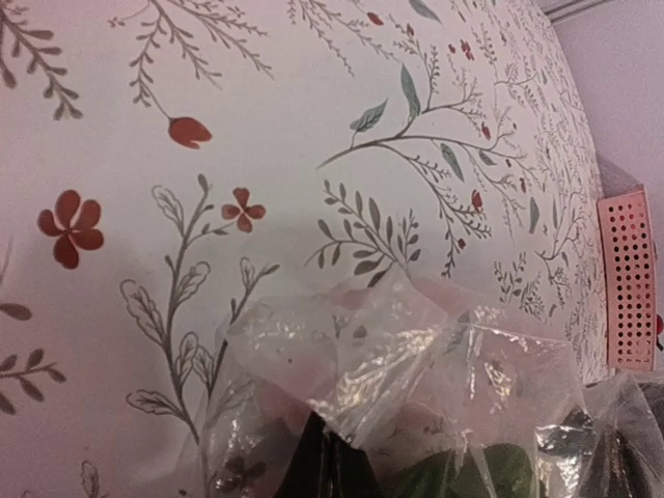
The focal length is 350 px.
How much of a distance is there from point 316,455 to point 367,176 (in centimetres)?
9.2

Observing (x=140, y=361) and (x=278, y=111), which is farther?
(x=278, y=111)

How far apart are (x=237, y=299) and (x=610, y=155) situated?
0.742m

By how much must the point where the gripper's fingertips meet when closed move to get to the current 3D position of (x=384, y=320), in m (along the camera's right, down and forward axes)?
(0.018, -0.027, 0.020)

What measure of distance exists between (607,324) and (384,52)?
21.22 inches

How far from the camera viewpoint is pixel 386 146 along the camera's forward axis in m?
0.133

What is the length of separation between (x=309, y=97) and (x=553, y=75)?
1.448 feet

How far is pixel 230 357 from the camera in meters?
0.087

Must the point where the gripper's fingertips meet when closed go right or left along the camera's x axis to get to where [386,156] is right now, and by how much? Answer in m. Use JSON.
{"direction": "right", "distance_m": 0.022}

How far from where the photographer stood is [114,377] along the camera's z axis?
0.069 meters

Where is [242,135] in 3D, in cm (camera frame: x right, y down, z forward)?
(-2.5, -3.1, 9.7)

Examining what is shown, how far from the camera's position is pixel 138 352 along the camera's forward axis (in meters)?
0.073

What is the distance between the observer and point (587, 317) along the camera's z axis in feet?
1.067

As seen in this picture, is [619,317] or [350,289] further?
[619,317]

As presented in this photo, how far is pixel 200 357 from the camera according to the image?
8.2 cm

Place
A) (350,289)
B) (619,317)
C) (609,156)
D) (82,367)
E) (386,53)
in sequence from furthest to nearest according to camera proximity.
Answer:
1. (609,156)
2. (619,317)
3. (386,53)
4. (350,289)
5. (82,367)

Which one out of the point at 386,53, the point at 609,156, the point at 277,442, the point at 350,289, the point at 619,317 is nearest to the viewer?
the point at 277,442

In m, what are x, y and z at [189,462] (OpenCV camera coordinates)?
(-0.036, 0.057, 0.075)

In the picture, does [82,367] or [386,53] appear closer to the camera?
[82,367]

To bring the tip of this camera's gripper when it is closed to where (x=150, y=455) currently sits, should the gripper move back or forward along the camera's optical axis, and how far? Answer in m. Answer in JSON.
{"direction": "back", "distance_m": 0.024}

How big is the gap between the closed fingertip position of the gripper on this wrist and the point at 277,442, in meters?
0.017

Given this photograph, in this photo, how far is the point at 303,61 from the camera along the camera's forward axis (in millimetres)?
113

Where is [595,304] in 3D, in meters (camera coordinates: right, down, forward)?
(0.340, 0.077, 0.359)

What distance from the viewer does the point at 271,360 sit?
0.092 m

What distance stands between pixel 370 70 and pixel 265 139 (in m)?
0.064

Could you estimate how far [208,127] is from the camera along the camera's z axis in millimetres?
90

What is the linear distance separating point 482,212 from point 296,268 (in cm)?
12.0
